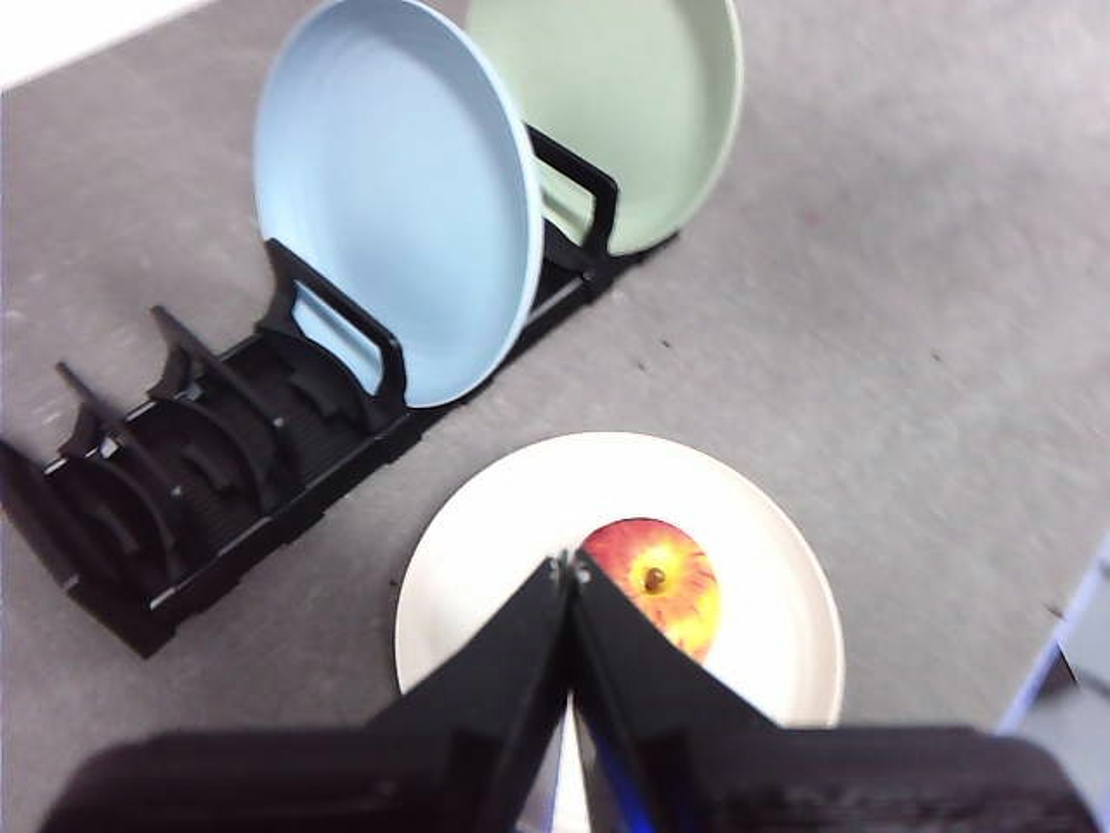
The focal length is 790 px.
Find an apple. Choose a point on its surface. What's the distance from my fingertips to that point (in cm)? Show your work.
Where the fingertips would meet: at (567, 576), depth ≈ 13.3 cm
Apple: at (661, 568), depth ≈ 33.7 cm
Forward = object depth - fingertip depth = 33.7 - 13.3 = 20.4 cm
Right of the fingertips ≈ 4.0 cm
Down from the fingertips ≈ 3.8 cm
Distance = √(forward² + right² + down²) = √(20.4² + 4.0² + 3.8²) = 21.1 cm
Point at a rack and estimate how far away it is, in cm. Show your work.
Pixel: (261, 415)
Opposite edges: (41, 560), (360, 305)
Apparent span = √((360 - 41)² + (560 - 305)²) = 408 px
Real span ≈ 17.7 cm
Distance from the camera = focal length · real span / apparent span = 790 · 17.7 / 408 = 34.3 cm
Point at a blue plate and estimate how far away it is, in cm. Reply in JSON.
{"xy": [394, 169], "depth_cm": 42.1}
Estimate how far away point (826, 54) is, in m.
0.68
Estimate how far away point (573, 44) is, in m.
0.49
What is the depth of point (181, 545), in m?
0.38
